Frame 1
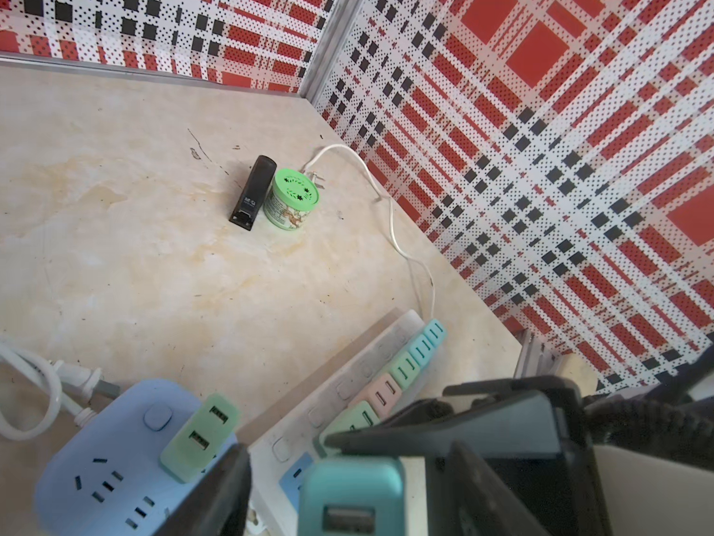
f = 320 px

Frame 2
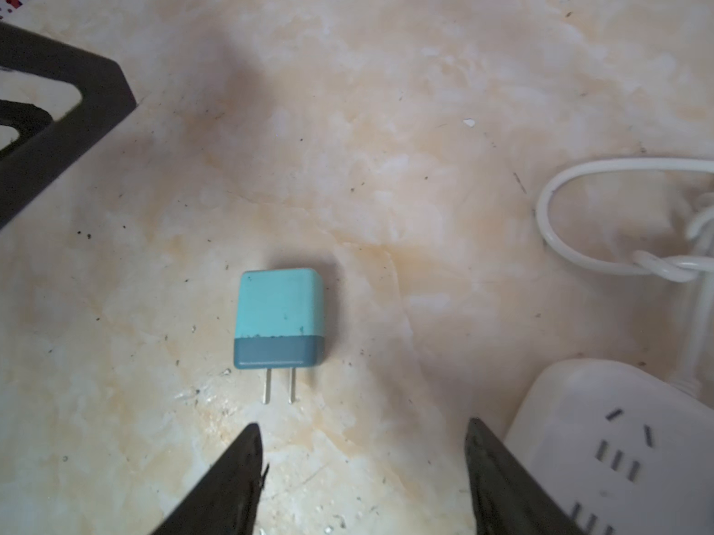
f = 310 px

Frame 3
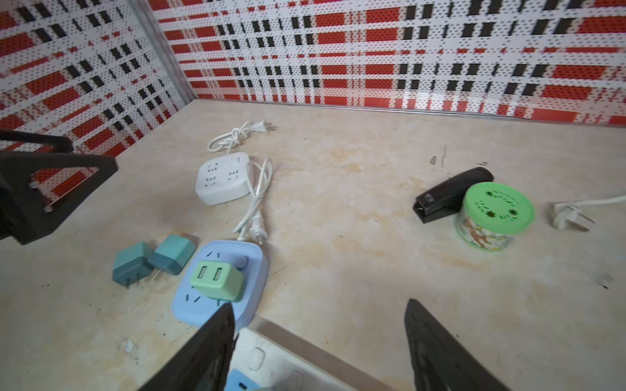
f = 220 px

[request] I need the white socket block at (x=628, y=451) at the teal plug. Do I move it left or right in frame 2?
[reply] left
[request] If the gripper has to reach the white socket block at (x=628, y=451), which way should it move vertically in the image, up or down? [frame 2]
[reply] down
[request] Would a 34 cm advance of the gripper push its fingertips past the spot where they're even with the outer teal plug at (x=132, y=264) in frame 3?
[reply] yes
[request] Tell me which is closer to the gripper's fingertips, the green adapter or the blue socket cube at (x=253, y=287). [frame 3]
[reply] green adapter
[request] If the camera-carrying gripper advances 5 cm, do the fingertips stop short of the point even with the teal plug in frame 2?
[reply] yes
